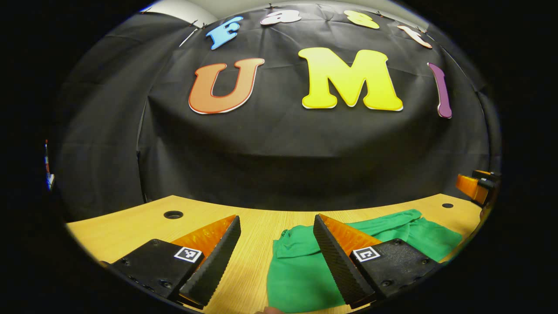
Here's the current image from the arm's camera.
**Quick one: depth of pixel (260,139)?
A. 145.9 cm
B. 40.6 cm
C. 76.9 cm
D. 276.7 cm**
B. 40.6 cm

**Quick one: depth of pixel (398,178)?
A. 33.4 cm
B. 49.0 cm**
A. 33.4 cm

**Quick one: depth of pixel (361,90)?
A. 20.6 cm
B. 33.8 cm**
B. 33.8 cm

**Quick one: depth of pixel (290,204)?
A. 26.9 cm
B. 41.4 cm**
B. 41.4 cm

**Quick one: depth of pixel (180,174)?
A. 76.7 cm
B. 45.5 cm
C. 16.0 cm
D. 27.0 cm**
B. 45.5 cm

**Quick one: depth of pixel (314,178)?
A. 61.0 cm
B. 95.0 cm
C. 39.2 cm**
C. 39.2 cm

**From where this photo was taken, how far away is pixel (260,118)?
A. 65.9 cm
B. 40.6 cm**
B. 40.6 cm

